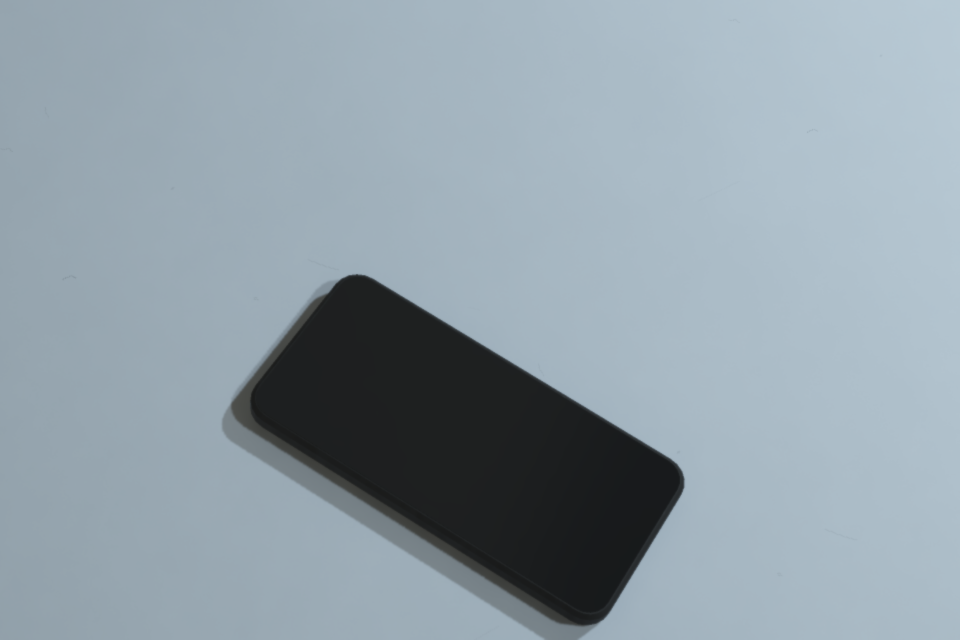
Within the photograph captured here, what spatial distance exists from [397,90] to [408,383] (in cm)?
13.0

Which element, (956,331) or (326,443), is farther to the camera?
(956,331)

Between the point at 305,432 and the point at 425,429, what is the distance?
0.041 meters

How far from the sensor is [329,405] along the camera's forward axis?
1.984ft

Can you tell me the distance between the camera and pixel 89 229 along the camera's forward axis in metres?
0.635

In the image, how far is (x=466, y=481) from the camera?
0.598 metres

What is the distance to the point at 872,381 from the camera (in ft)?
2.125

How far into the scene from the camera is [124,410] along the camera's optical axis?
0.603m

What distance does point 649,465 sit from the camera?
61.0 centimetres

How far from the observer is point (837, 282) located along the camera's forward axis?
667 millimetres

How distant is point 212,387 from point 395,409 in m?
0.063

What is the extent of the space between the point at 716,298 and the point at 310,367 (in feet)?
0.504

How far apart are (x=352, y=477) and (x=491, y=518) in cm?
4.8

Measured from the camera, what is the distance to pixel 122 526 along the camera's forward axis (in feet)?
1.912

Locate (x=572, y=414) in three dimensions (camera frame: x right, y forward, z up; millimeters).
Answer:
(32, 615, -33)

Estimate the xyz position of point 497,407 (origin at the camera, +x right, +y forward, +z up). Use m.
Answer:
(0.006, 0.613, -0.030)

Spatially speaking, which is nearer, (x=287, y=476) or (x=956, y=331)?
(x=287, y=476)

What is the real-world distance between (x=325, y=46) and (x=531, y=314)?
0.450ft

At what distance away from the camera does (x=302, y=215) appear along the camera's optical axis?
0.650m

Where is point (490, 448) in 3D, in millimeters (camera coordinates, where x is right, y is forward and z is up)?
(4, 605, -43)
